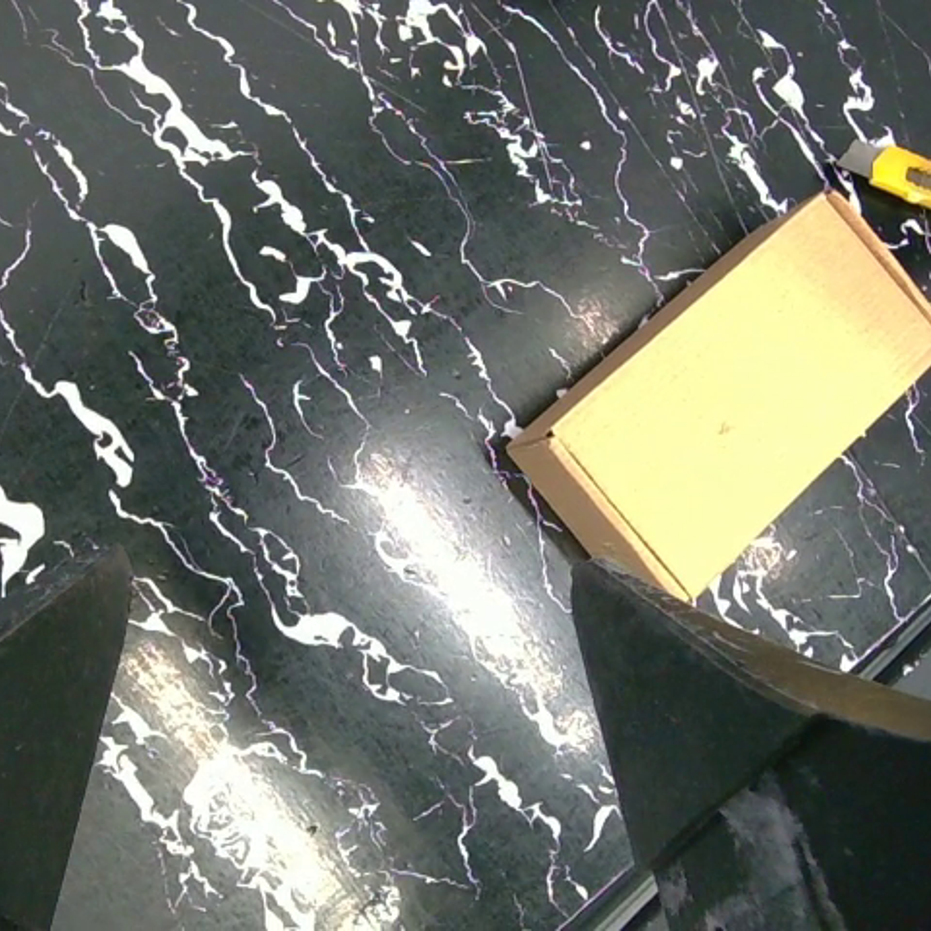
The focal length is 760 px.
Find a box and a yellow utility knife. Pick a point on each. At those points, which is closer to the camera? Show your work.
Box: at (674, 454), depth ≈ 31.1 cm
Yellow utility knife: at (924, 183), depth ≈ 37.9 cm
Comparison: 31.1 < 37.9
Answer: box
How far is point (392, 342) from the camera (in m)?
0.349
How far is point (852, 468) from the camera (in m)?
0.383
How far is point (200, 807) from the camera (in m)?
0.320
